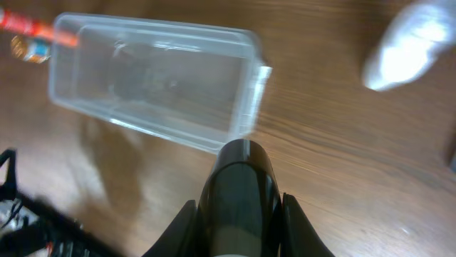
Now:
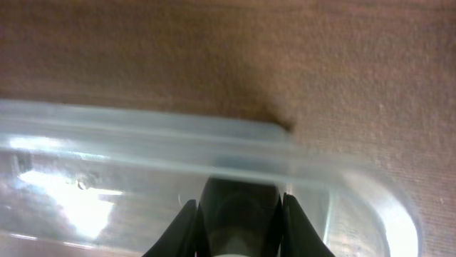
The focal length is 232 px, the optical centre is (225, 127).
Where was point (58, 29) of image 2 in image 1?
[179, 16]
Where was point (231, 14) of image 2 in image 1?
[247, 12]
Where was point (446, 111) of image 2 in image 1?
[334, 58]
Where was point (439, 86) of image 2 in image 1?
[331, 46]
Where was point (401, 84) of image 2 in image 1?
[315, 45]
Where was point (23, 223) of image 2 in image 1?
[143, 102]
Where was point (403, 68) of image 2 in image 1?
[316, 38]
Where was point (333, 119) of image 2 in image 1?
[284, 59]
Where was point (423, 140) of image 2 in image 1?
[324, 71]
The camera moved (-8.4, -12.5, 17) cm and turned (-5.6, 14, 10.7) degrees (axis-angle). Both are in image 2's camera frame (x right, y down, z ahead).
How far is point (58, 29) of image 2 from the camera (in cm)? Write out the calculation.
In image 1: (179, 16)
Lens distortion: small
Without the rotation = (179, 16) rotated by (5.6, -14, -10.7) degrees = (85, -8)
Parallax in y = -8 - 29 = -37 px
Pixels from centre = -8 - 127 = -135 px
Depth = (focal length * move down - pixels from centre * move ahead) / parallax = (232 * (-12.5) - (-135) * 17) / (-37) = (-2900 - (-2295)) / (-37) = -605 / (-37) = 16.4 cm
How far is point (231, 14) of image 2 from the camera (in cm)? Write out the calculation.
In image 1: (247, 12)
Lens distortion: small
Without the rotation = (247, 12) rotated by (5.6, -14, -10.7) degrees = (164, -17)
Parallax in x = 164 - 231 = -67 px
Pixels from centre = 164 - 225 = -61 px
Depth = (focal length * move right - pixels from centre * move ahead) / parallax = (232 * (-8.4) - (-61) * 17) / (-67) = (-1948.8 - (-1037)) / (-67) = -911.8 / (-67) = 13.6 cm
